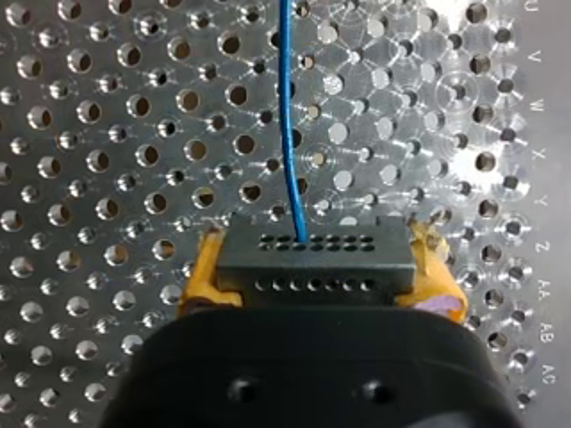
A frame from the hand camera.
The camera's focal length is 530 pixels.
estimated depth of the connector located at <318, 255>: 12 cm
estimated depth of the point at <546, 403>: 24 cm
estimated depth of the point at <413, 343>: 8 cm
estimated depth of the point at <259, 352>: 8 cm
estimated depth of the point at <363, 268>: 11 cm
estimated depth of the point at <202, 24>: 22 cm
